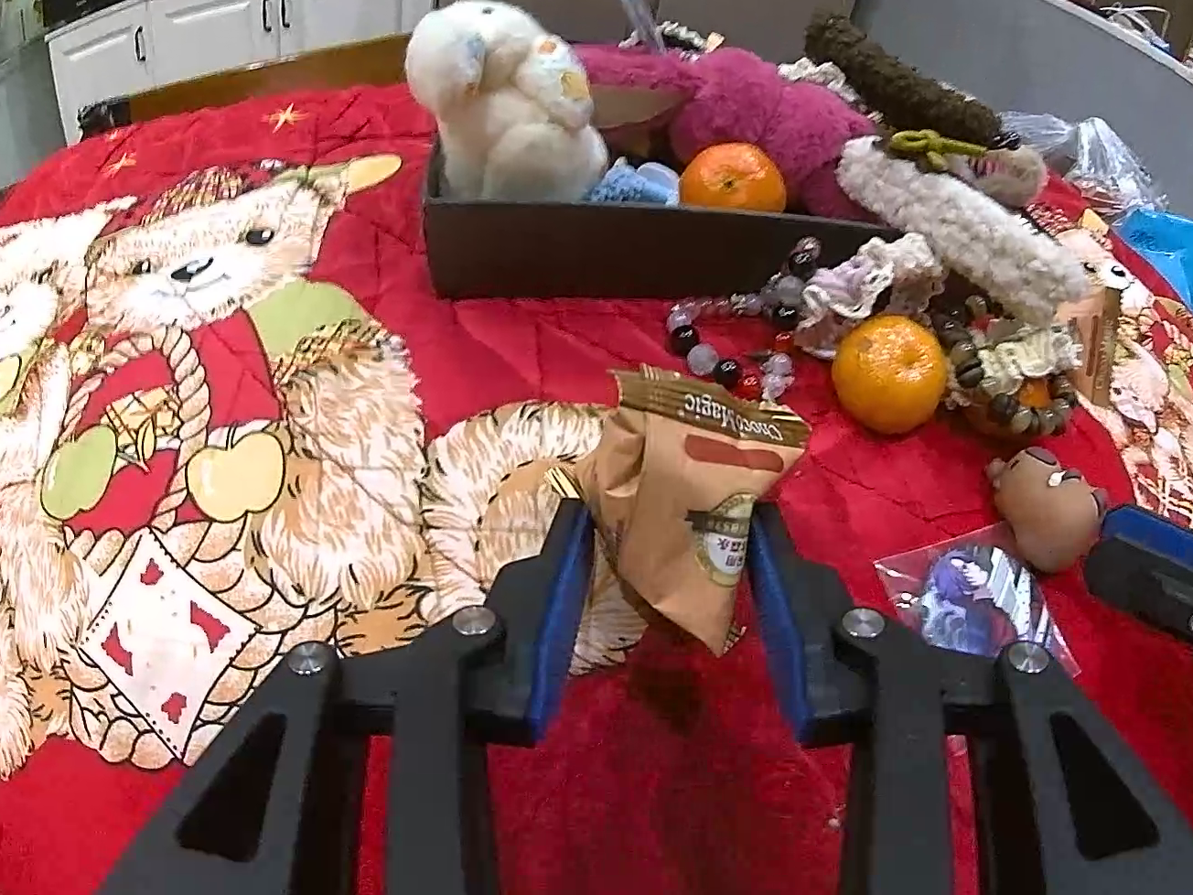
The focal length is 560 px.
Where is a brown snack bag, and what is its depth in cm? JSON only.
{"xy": [685, 458], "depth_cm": 9.8}
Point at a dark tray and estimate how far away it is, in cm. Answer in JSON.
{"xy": [487, 251], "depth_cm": 17.6}
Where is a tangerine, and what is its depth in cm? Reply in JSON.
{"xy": [888, 371], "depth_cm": 17.0}
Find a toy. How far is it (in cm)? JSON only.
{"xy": [507, 93], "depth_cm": 16.0}
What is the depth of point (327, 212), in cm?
20.8
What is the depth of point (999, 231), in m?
0.167
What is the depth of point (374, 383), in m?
0.153
